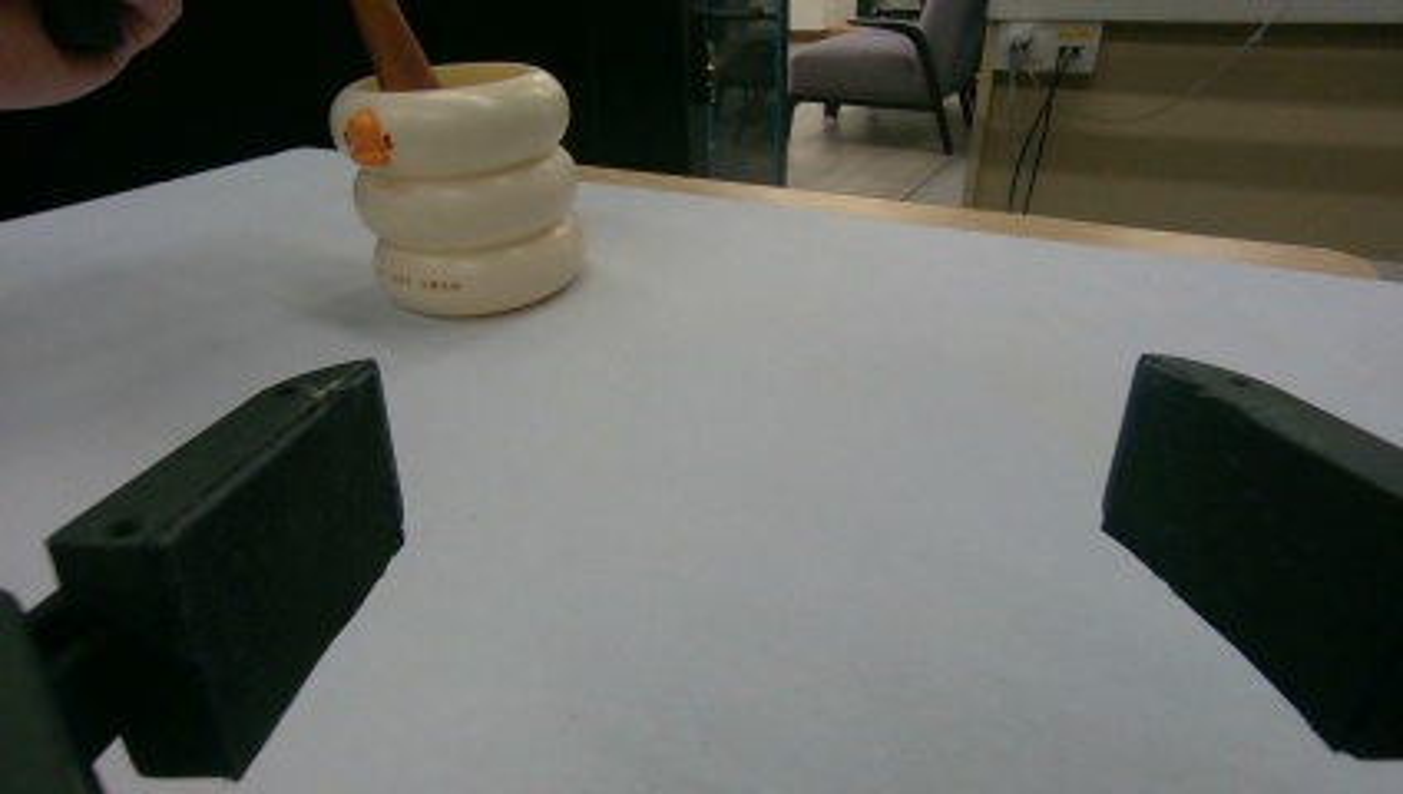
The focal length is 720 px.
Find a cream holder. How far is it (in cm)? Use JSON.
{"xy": [464, 180], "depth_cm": 30.4}
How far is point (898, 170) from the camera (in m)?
3.087
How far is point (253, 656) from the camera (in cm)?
6.1
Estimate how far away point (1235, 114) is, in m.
1.196
